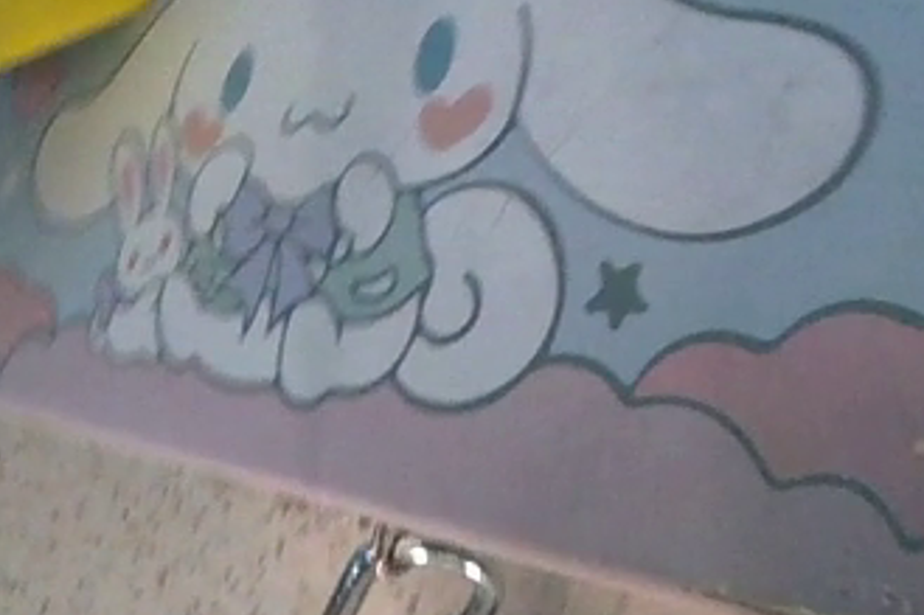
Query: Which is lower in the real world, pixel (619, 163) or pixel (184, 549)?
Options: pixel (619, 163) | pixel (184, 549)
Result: pixel (184, 549)
